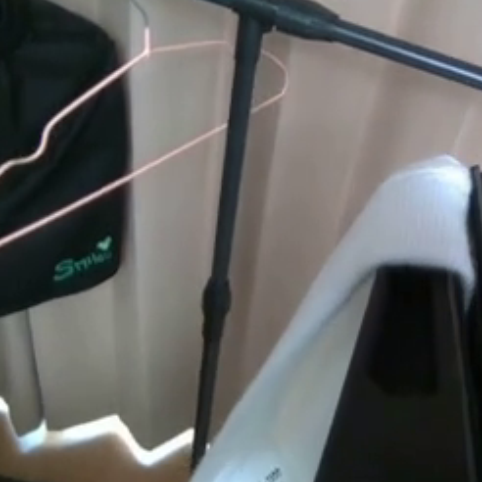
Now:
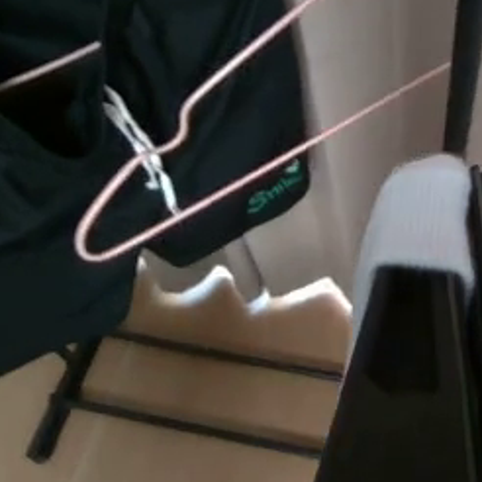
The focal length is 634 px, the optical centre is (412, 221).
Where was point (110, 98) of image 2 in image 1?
out of view
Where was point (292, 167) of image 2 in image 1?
[105, 242]
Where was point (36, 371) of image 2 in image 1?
out of view
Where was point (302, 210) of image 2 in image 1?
[101, 320]
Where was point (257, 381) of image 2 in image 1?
out of view
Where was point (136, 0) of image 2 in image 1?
[3, 58]
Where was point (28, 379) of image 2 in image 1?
out of view
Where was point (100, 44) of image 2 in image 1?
out of view
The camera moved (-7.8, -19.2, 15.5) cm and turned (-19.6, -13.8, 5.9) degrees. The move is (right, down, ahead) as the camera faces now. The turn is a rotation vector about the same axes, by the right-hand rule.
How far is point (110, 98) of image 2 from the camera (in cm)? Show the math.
In image 1: out of view, so can't triangulate
Estimated depth ≈ 55.3 cm
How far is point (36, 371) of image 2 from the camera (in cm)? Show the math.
In image 1: out of view, so can't triangulate
Estimated depth ≈ 138.4 cm
